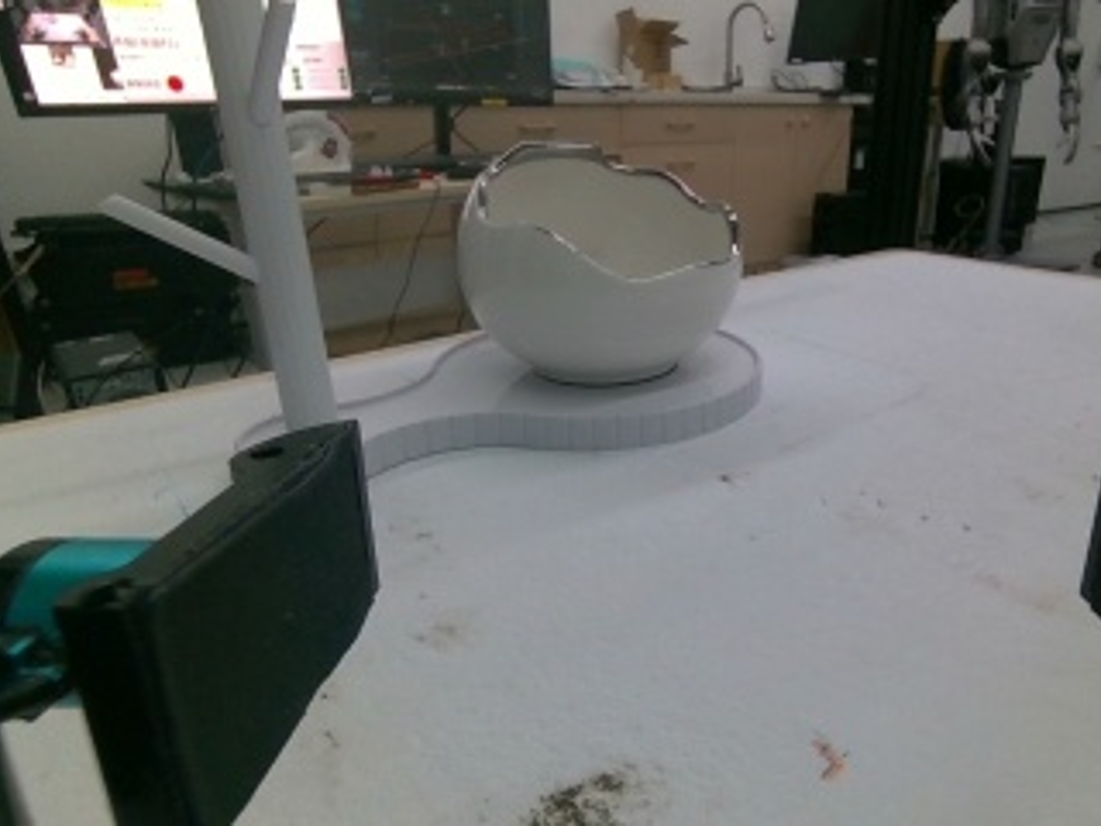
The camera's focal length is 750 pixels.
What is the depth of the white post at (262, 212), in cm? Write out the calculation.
True span ~ 1.9 cm
Opposite edges: (241, 216), (298, 206)
Span in pixels = sqrt((298 - 241)**2 + (216 - 206)**2) = 58 px
Depth = focal length * true span / span in pixels = 750 * 1.9 / 58 = 24.6 cm
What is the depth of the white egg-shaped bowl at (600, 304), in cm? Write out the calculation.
True span ~ 12.2 cm
Opposite edges: (462, 222), (720, 317)
Span in pixels = sqrt((720 - 462)**2 + (317 - 222)**2) = 275 px
Depth = focal length * true span / span in pixels = 750 * 12.2 / 275 = 33.3 cm
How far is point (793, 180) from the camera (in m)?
3.26
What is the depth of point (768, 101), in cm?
302.8
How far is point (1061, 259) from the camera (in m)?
3.42
